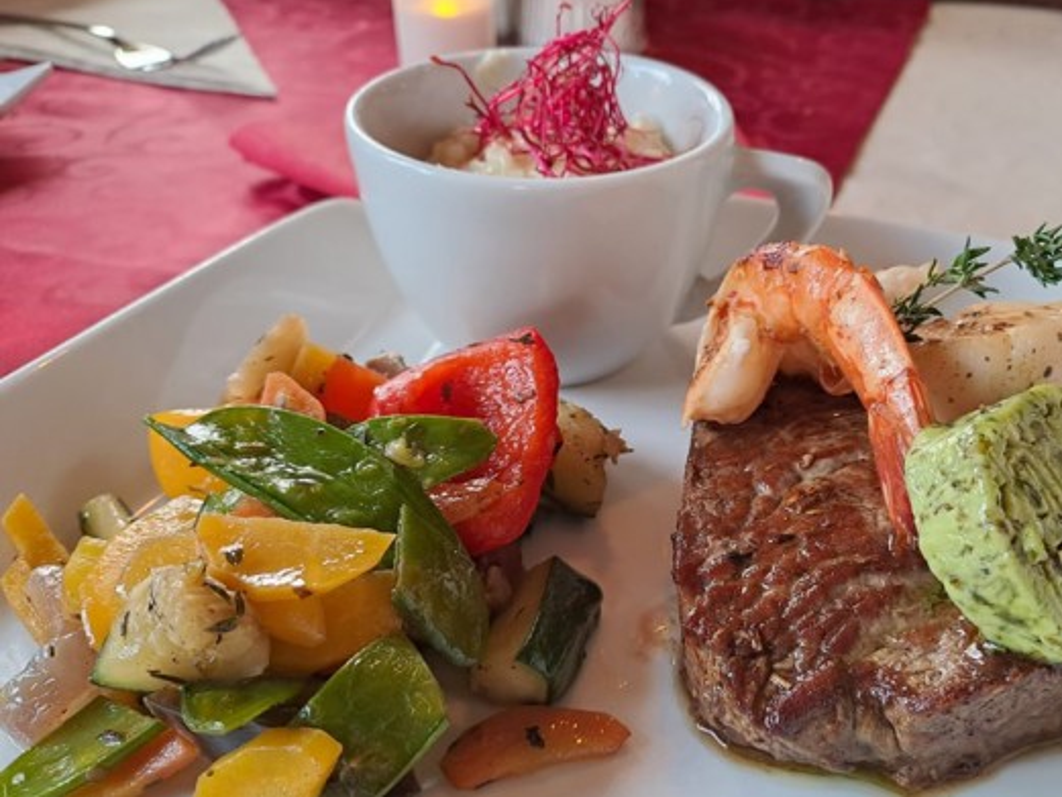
How far from the camera would you say the green herb butter at (1036, 522) is? Round it. Don't use digits. Thirty-one centimetres
Need the closer of the steak at (889, 622) and the white ceramic cup to the camera. The steak
Straight-line distance, the point at (673, 347) to the green herb butter at (1036, 522)? Round it. Don't use digits. Sixteen centimetres
What's the distance to the shrimp at (816, 345) from the camera position? Round it. Don't use digits. Thirty-seven centimetres
Of the point at (113, 367) and the point at (875, 567), which lies nearer to the camera? The point at (875, 567)
Please tell me the depth of the point at (673, 347) as seen from the camera. Round it. Don't use digits. Forty-five centimetres
How far is the point at (482, 223) from me, looking through this camera? Round it. Don't use digits. Thirty-nine centimetres
